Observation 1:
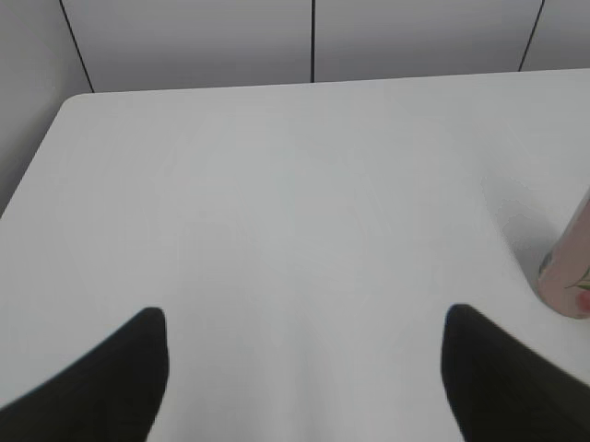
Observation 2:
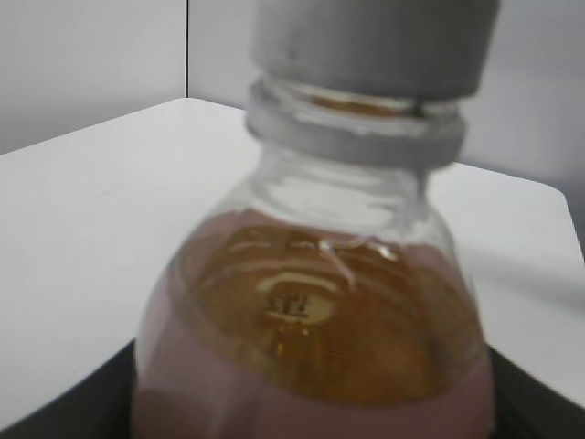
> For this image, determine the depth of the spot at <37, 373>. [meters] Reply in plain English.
It's 0.213 metres away.
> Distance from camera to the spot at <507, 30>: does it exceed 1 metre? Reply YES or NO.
NO.
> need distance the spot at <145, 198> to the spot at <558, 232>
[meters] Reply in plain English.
Around 0.369 metres, point to point.
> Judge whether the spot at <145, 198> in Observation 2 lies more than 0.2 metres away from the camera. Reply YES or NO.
YES.
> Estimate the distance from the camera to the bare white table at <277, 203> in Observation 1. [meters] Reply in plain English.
Depth: 0.503 metres.
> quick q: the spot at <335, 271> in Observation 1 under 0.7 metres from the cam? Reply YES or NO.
YES.
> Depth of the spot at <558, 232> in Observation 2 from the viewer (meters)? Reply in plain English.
Roughly 0.418 metres.
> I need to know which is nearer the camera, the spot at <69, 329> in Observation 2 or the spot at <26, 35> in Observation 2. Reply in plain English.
That's the spot at <69, 329> in Observation 2.
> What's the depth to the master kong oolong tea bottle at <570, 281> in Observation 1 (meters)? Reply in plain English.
Approximately 0.382 metres.
